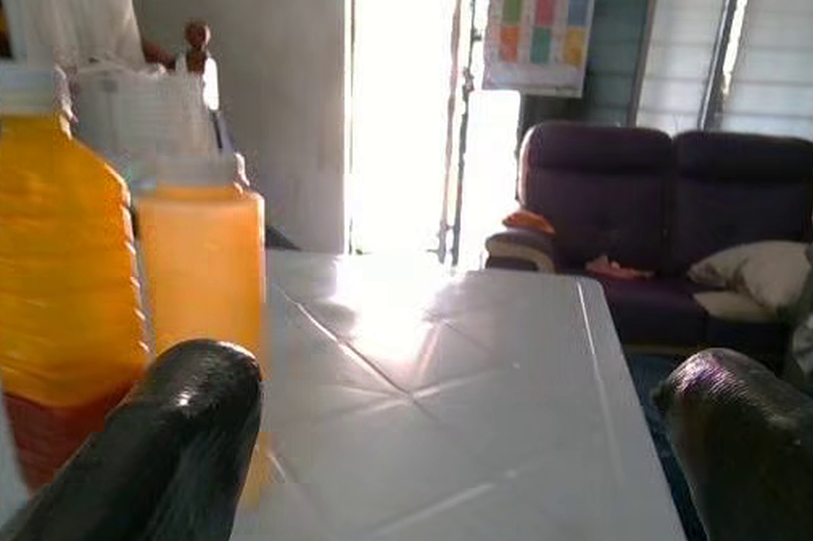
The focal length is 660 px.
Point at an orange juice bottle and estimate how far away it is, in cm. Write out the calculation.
Position in the image: (200, 221)
Opposite edges: (143, 265), (262, 262)
Apparent size = √((262 − 143)² + (265 − 262)²) = 119 px
Real size ≈ 5.0 cm
Distance from the camera = focal length × real size / apparent size = 660 × 5.0 / 119 = 27.7 cm
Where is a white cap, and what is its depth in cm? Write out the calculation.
Position in the image: (18, 87)
Opposite edges: (25, 61), (25, 115)
Apparent size = 115 − 61 = 54 px
Real size ≈ 2.1 cm
Distance from the camera = focal length × real size / apparent size = 660 × 2.1 / 54 = 25.7 cm
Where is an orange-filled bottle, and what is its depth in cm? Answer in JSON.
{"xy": [39, 202], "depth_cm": 25.5}
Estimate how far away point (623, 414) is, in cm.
45.9
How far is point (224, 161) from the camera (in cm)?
27.3
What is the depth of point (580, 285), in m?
0.79
